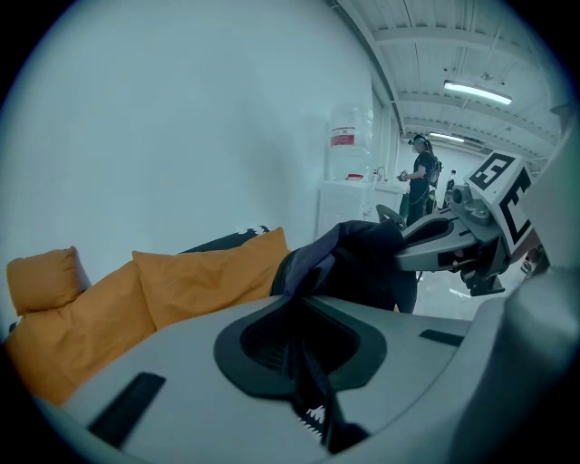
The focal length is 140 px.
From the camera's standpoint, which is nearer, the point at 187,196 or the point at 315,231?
the point at 187,196

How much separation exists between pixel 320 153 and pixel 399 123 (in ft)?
16.358

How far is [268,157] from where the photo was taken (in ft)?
1.953

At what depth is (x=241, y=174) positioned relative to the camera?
1.752 ft

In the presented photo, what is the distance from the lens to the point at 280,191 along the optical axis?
0.704 metres

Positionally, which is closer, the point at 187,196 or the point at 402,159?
the point at 187,196

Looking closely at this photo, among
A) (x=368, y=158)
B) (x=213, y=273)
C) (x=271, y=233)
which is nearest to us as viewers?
(x=213, y=273)

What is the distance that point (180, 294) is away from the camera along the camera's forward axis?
26.8cm

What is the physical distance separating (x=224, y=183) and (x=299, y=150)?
1.490 ft

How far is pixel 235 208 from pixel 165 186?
0.281 metres

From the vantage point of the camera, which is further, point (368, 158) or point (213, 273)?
point (368, 158)

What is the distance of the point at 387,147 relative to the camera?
8.418 feet

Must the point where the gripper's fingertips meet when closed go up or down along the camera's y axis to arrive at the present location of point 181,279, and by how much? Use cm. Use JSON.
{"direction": "down", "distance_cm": 7.8}

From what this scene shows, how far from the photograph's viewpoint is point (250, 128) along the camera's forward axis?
48.9 cm

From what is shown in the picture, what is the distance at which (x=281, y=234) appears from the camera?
0.595m

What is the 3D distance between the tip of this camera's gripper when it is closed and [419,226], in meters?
0.197

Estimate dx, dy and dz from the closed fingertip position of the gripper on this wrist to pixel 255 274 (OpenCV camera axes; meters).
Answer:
(-0.123, 0.091, 0.311)

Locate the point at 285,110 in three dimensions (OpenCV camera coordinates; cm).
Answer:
(-3.1, -59.7, 56.0)

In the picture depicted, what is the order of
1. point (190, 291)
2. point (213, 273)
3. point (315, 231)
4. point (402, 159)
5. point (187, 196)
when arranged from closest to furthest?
point (190, 291) → point (213, 273) → point (187, 196) → point (315, 231) → point (402, 159)

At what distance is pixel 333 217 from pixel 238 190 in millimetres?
597

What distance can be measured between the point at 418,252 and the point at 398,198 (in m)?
1.742

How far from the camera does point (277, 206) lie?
2.359 ft

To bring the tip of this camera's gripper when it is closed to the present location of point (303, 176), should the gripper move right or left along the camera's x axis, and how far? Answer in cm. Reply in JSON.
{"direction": "right", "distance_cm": 6.3}

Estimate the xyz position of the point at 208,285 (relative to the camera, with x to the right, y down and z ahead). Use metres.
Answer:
(-0.226, 0.157, 0.329)

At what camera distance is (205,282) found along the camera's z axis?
1.075 feet

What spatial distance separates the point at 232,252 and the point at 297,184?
20.67 inches

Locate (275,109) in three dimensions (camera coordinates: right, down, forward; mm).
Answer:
(-72, -570, 527)
